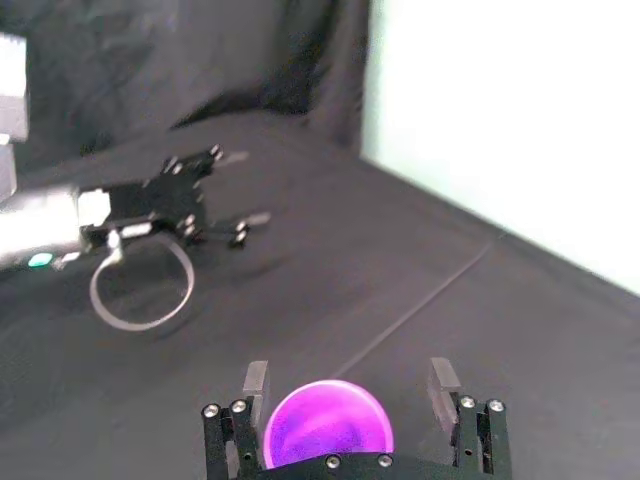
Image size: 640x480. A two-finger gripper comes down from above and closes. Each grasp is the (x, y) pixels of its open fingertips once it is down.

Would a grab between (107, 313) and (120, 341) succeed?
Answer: Yes

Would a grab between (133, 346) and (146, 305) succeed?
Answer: No

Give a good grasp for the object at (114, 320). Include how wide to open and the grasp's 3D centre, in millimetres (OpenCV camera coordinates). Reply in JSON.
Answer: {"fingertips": [[113, 342], [128, 313]], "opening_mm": 35, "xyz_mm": [-195, 78, 378]}

